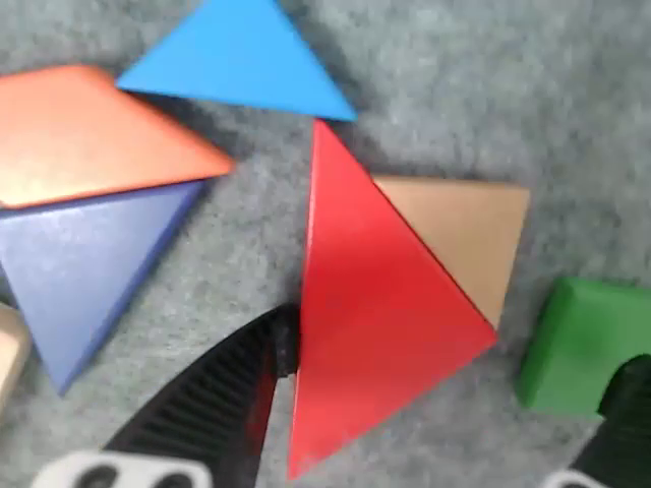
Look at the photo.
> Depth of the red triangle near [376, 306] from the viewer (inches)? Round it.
It's 4 inches away.
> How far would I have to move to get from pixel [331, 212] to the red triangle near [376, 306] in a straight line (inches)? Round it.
Looks like 1 inch.
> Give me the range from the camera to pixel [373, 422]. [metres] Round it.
The depth is 0.12 metres.
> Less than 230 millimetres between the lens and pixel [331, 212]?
Yes.
